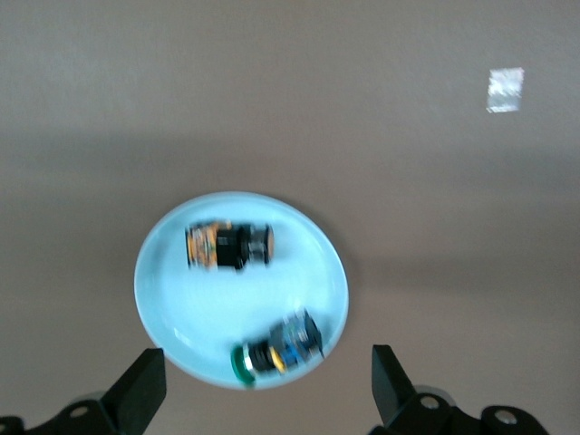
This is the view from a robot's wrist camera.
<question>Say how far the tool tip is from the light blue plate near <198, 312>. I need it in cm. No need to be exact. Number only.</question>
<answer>18</answer>
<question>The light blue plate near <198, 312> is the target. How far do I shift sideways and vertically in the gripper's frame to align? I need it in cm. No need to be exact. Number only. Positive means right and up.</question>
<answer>(-8, -4)</answer>
